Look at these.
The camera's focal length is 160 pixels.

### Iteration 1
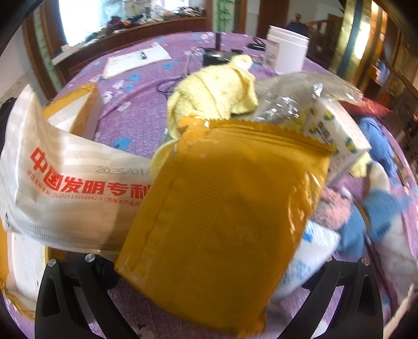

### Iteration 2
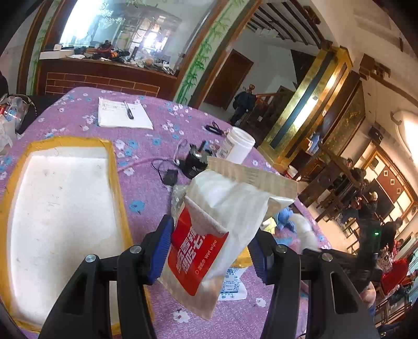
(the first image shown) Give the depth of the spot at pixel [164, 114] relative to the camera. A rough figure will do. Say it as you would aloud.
eighteen centimetres
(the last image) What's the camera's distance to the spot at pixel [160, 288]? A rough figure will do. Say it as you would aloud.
sixteen centimetres
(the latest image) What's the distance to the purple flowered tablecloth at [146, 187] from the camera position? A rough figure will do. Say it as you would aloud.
twenty-eight centimetres
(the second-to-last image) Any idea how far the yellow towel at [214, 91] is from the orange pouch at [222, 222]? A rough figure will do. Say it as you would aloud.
nine centimetres
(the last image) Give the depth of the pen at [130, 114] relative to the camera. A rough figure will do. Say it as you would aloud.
forty-five centimetres
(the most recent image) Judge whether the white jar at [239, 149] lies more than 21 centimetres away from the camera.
yes
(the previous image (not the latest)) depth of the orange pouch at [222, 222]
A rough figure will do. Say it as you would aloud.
four centimetres
